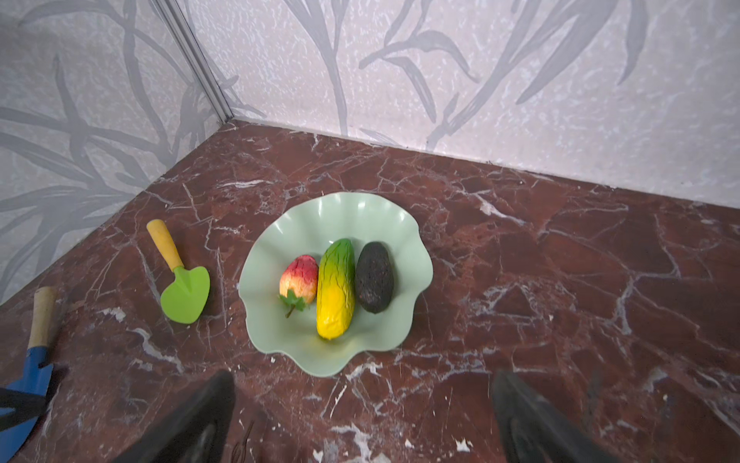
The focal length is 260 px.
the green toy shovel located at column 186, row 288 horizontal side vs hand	Left.
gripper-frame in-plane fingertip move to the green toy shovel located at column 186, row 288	Left: 10.1 inches / down: 6.3 inches.
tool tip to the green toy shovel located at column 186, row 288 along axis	10.1 inches.
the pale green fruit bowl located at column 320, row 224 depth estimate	15.3 inches.
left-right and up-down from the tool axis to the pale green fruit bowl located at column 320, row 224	Left: 2.2 inches / down: 3.0 inches.
